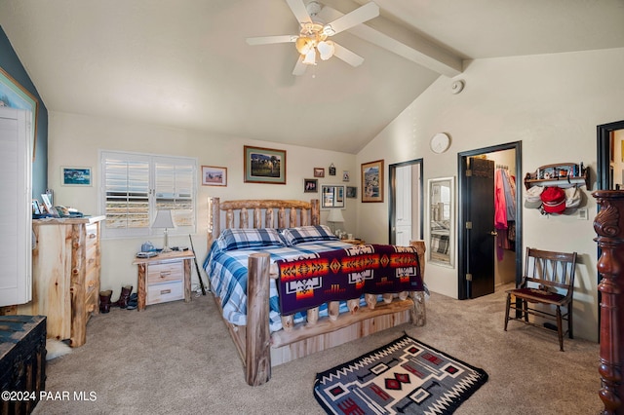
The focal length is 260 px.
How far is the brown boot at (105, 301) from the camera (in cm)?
315.0
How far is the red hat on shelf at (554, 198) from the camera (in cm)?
273.8
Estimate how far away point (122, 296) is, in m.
3.301
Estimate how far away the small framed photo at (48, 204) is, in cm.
256.2
